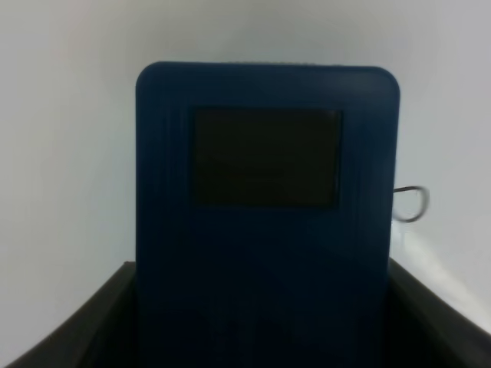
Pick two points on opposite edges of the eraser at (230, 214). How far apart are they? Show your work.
True size: about 5.4 cm
Edges: (136, 214), (391, 215)
Apparent size = sqrt((391 - 136)^2 + (215 - 214)^2) = 255 px
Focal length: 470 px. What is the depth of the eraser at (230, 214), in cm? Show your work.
Depth = focal length * true size / apparent size = 470 * 5.4 / 255 = 10.0 cm
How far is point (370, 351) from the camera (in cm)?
10.2
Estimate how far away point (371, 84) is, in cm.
9.7
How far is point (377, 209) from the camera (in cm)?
9.9
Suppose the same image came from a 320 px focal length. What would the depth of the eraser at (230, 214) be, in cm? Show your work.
Depth = focal length * true size / apparent size = 320 * 5.4 / 255 = 6.8 cm
